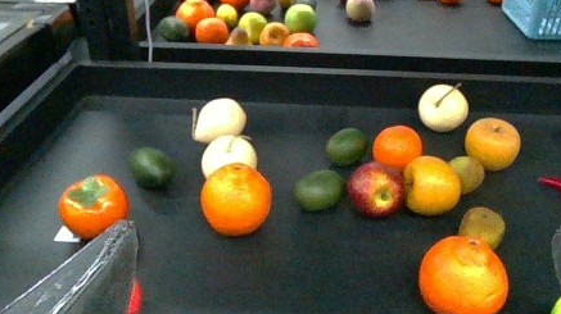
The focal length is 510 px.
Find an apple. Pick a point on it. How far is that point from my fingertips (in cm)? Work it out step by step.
Where the fingertips would meet: at (339, 241), depth ≈ 10.0 cm
Apple: at (374, 183), depth ≈ 73.9 cm
Forward = object depth - fingertip depth = 73.9 - 10.0 = 63.9 cm
Right of the fingertips ≈ 10.0 cm
Down from the fingertips ≈ 6.0 cm
Straight-line distance = √(forward² + right² + down²) = √(63.9² + 10.0² + 6.0²) = 65.0 cm
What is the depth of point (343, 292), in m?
0.640
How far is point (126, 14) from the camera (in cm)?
106.5
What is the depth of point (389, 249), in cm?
70.3
